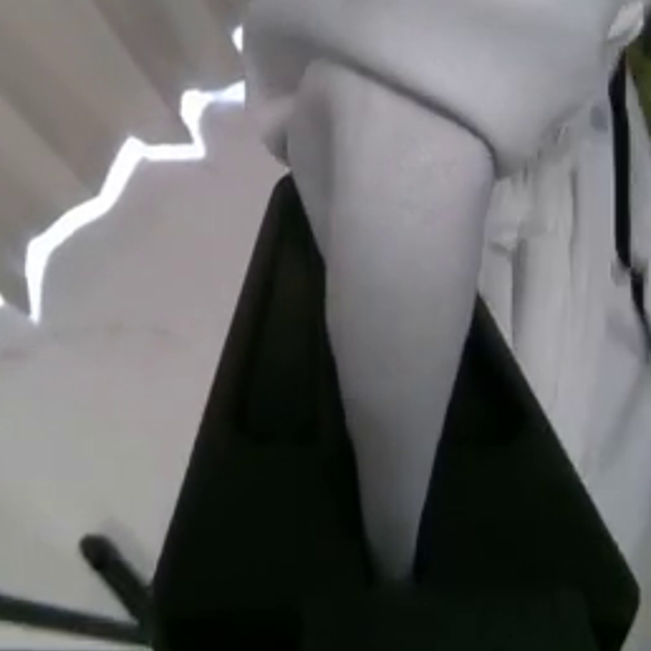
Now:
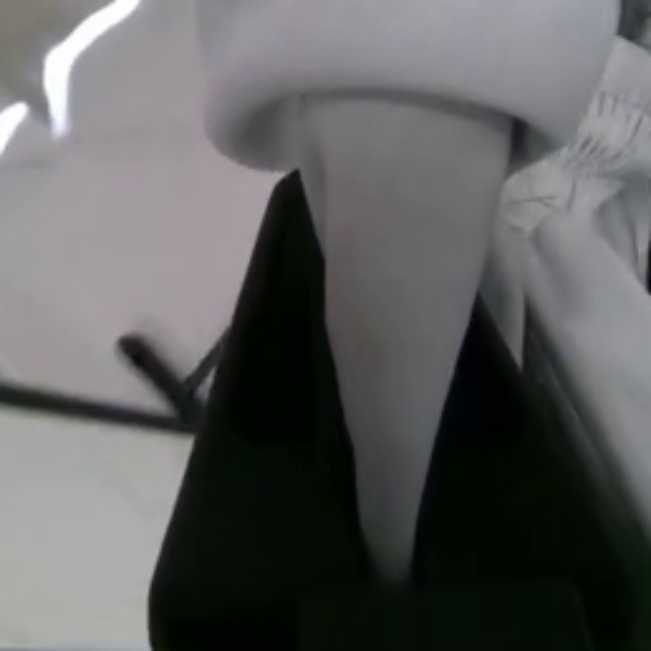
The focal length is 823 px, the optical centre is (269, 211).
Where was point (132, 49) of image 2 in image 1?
[112, 246]
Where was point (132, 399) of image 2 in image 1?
[97, 608]
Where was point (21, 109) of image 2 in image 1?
out of view
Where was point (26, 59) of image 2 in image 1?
[8, 248]
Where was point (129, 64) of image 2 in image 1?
[108, 260]
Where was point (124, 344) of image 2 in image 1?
[86, 545]
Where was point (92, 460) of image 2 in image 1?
out of view
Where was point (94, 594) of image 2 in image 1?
out of view
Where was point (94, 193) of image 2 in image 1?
[65, 385]
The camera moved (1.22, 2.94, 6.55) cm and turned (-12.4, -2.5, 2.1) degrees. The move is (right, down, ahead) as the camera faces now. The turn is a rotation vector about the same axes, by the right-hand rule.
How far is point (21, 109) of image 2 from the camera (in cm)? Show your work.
Same point in image 1: out of view, so can't triangulate
Estimated depth: about 138.6 cm
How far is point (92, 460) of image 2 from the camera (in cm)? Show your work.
Same point in image 1: out of view, so can't triangulate
Estimated depth: about 117.1 cm
